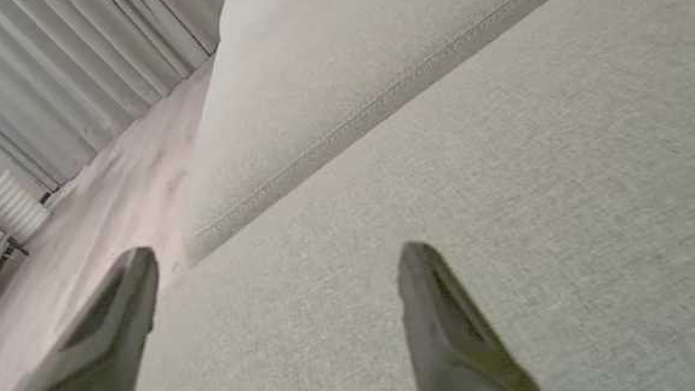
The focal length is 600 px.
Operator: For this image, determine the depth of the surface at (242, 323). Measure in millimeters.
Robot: 335 millimeters
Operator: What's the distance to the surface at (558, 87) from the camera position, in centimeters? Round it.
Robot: 33 centimeters
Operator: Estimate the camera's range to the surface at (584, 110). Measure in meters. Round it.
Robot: 0.30 meters
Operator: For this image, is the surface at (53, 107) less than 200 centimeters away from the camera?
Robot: No
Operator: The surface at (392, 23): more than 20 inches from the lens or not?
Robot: Yes
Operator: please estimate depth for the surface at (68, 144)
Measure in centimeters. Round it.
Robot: 387 centimeters
